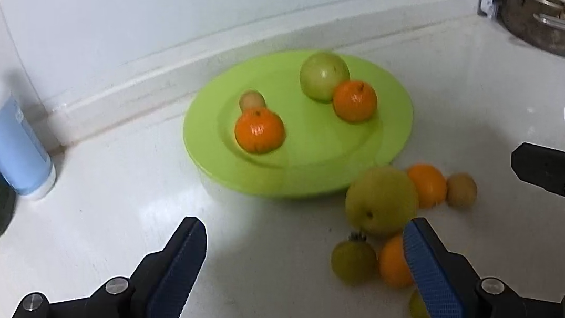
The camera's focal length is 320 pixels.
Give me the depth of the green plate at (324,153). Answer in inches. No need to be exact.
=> ~11 in
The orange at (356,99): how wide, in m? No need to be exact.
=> ~0.04 m
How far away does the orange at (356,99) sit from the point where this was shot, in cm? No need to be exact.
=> ~28 cm
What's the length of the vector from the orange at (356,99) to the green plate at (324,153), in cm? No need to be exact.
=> ~6 cm
